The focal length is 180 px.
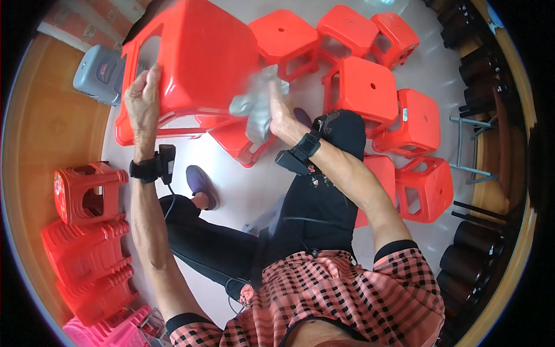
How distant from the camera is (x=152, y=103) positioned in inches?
7.93

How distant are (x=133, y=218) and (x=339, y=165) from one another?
376 millimetres

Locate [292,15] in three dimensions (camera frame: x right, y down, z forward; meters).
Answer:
(0.091, -0.671, 0.579)

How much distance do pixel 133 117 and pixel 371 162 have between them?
2.179 ft

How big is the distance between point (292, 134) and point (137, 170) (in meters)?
0.282

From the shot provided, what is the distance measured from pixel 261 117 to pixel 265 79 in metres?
0.082

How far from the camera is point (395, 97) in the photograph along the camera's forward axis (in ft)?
1.848

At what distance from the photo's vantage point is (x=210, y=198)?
789mm

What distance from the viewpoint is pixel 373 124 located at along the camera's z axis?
28.64 inches

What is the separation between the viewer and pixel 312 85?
869mm

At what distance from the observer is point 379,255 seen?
0.214 m

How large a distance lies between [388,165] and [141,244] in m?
0.722

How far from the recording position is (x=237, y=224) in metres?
0.830

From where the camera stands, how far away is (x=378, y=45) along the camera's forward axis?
2.692 ft

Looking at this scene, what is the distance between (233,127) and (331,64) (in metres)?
0.654

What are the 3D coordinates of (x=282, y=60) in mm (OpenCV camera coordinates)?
(43, -415, 618)

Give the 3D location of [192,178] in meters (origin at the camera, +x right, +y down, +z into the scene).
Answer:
(-0.392, 0.067, 0.816)

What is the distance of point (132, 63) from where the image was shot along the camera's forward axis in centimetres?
25.3
